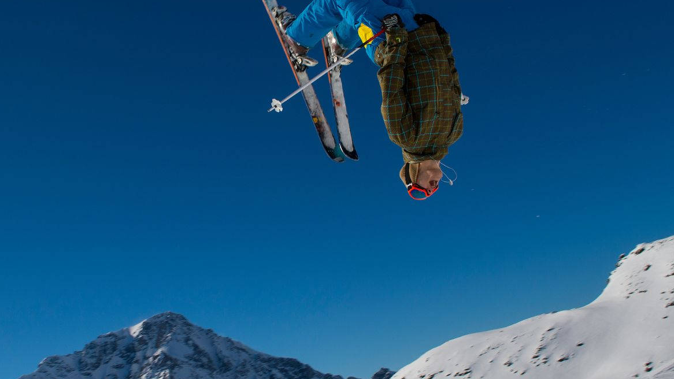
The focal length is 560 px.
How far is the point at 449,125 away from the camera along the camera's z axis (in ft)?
24.1

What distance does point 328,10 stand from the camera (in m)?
7.77

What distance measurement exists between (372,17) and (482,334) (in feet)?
136

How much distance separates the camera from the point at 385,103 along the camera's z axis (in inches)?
277

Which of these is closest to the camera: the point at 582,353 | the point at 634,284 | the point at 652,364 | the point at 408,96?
the point at 408,96

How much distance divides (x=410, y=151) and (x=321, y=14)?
2306 millimetres

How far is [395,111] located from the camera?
7023mm

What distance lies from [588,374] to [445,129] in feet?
97.5

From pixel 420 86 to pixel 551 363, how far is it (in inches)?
1275

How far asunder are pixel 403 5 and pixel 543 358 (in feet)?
109

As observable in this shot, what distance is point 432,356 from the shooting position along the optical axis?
144ft

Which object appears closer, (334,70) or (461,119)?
(461,119)

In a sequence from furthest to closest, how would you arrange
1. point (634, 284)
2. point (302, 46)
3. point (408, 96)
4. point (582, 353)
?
point (634, 284) > point (582, 353) > point (302, 46) > point (408, 96)

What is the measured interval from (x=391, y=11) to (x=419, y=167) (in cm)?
198

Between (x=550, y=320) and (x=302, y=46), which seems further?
(x=550, y=320)

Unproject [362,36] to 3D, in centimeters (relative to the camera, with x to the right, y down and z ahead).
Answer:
(30, -197, 741)

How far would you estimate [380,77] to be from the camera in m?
7.10

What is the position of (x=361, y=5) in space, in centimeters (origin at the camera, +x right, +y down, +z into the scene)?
(28, -231, 725)

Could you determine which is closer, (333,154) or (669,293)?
(333,154)

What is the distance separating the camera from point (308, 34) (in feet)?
27.2

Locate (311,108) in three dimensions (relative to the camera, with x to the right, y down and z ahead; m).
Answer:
(-0.59, -1.75, 12.25)

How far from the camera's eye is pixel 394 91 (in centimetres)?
697

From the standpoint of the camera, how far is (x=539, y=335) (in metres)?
39.3
